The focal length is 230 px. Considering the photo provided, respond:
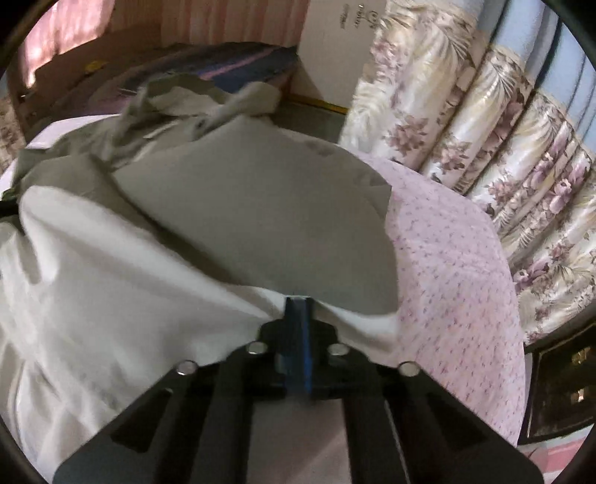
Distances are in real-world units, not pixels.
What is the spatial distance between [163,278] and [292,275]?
0.071 meters

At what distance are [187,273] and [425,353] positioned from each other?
0.561ft

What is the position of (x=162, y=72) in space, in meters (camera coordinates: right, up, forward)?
(-0.889, 1.117, 0.968)

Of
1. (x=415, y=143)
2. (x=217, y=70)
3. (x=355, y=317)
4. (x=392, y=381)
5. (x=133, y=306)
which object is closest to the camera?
(x=392, y=381)

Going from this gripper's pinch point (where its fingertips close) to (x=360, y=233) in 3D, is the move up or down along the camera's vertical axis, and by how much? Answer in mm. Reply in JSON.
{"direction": "up", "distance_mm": 43}

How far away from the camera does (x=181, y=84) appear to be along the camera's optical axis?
9.04 inches

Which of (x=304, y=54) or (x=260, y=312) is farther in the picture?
(x=304, y=54)

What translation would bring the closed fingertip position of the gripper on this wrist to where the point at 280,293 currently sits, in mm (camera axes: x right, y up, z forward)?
(-12, 9, -2)

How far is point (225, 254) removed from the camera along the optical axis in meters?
0.122

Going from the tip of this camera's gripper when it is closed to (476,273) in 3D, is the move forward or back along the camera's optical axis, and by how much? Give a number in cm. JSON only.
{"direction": "forward", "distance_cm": 6.7}

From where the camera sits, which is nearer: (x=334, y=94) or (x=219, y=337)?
(x=219, y=337)

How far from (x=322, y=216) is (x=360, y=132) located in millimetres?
264

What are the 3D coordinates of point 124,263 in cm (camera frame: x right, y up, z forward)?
(-9.8, -1.1, 10.1)

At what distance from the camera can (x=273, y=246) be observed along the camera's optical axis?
12.2cm

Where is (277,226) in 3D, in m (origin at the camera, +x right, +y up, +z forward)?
(-0.011, 0.009, 0.123)

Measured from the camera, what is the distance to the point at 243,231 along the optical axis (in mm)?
121

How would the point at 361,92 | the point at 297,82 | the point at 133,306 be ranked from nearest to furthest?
the point at 133,306 < the point at 361,92 < the point at 297,82

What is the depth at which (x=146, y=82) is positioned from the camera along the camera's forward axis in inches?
33.59

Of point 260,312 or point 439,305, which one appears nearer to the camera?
point 260,312

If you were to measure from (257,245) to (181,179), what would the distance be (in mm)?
63

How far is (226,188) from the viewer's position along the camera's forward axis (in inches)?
4.86

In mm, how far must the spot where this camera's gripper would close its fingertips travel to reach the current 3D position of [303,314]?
23

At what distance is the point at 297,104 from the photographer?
2071 millimetres

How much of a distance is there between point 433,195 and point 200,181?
26.6 cm

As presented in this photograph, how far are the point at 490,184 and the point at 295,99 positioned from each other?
2.336 m

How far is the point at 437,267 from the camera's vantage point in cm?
18.9

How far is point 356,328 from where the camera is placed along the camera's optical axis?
5.04 inches
